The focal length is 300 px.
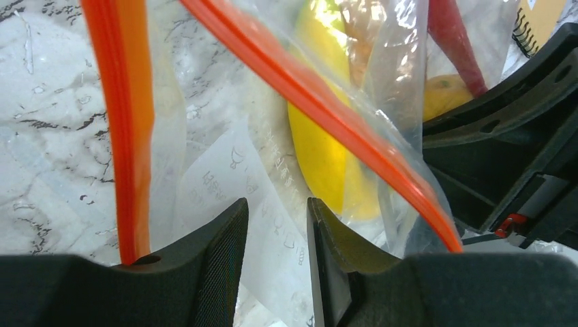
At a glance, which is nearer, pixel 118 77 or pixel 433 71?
pixel 118 77

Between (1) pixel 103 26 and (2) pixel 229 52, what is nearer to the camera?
(1) pixel 103 26

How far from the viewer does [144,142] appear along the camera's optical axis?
136mm

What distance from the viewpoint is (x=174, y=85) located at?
13.6 centimetres

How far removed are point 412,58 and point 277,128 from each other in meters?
0.094

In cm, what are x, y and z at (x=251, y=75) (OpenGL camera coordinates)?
(-2.2, 4.9, -15.6)

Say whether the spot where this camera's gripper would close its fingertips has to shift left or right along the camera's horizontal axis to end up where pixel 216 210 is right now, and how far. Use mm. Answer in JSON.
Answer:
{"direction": "left", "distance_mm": 37}

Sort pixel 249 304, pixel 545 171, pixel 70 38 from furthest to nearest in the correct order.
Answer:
pixel 249 304 > pixel 545 171 > pixel 70 38

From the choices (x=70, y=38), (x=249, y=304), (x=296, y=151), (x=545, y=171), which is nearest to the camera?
(x=70, y=38)

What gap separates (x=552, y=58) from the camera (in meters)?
0.137

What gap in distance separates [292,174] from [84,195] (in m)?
0.114

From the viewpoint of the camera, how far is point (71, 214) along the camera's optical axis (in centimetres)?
12.9

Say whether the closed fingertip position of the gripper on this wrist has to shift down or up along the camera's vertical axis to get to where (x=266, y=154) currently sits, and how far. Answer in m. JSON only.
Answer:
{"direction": "up", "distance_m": 0.026}

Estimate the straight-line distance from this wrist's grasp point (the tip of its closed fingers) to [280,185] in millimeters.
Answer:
45

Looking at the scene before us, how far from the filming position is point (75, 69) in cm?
11.4

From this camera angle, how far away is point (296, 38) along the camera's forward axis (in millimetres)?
151

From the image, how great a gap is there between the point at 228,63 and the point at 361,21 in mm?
83

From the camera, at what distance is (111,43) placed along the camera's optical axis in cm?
11.6

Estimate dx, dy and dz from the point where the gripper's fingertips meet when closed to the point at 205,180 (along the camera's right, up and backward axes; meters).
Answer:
(-0.040, 0.011, -0.012)

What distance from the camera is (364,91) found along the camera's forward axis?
0.175 meters

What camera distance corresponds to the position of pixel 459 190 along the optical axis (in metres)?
0.173

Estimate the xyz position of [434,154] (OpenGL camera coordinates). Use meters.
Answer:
(0.084, 0.007, -0.173)

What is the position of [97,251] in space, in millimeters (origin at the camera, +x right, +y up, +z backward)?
(-94, -40, -141)

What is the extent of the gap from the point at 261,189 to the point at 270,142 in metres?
0.031

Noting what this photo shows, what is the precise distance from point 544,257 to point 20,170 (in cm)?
15.8

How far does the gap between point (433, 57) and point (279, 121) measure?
0.114 m
